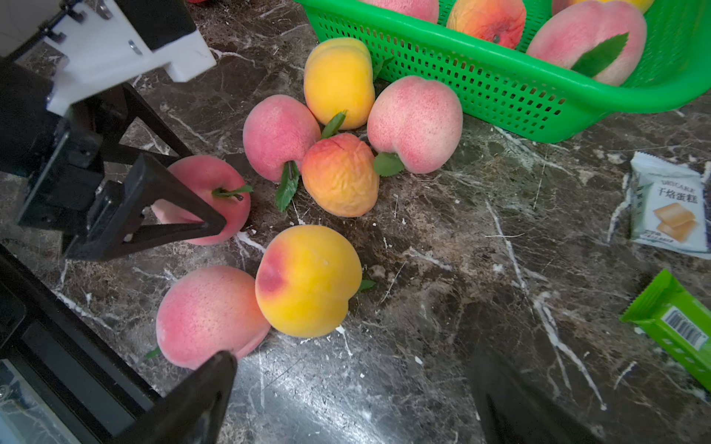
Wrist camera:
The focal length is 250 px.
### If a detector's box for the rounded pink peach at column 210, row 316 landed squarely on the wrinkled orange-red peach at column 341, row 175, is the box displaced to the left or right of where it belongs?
right

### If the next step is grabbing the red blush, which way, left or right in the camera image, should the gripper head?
left

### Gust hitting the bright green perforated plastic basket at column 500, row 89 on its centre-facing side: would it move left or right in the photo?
right

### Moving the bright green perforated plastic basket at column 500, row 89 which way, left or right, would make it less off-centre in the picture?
left

